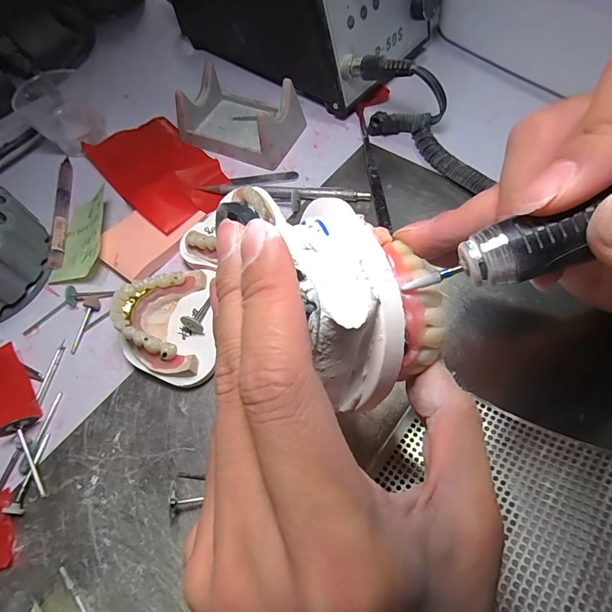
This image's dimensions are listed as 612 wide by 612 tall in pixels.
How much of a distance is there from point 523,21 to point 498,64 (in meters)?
0.042

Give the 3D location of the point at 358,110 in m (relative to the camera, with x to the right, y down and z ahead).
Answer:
(0.049, -0.181, 0.339)

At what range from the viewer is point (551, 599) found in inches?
5.48

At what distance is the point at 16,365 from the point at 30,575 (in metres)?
0.123

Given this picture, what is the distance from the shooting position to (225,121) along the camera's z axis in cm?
34.0

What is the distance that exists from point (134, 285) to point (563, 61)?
1.273 feet

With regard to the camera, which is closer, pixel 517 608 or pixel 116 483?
pixel 517 608

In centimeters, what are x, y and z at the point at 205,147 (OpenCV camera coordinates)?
(-9.0, -14.3, 33.0)

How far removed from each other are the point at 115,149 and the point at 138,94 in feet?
0.295

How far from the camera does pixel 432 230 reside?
12.4 centimetres

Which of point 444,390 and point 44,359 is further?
point 44,359

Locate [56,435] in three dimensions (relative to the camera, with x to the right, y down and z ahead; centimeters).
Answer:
(-15.1, 7.8, 22.2)

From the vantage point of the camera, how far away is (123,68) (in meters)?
0.403

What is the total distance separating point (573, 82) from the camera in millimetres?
315

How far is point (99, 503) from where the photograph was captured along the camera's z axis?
0.666 feet

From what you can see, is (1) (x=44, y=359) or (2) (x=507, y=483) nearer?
(2) (x=507, y=483)

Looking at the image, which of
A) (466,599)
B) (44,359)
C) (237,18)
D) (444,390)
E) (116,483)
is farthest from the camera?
(237,18)

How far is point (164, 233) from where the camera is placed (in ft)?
0.907

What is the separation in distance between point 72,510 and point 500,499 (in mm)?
223

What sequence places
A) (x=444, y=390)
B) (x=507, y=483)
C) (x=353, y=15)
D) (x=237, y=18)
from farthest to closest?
(x=237, y=18)
(x=353, y=15)
(x=507, y=483)
(x=444, y=390)

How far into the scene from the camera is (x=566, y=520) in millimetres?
154

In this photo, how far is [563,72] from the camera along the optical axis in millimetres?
316

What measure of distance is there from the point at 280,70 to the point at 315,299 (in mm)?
344
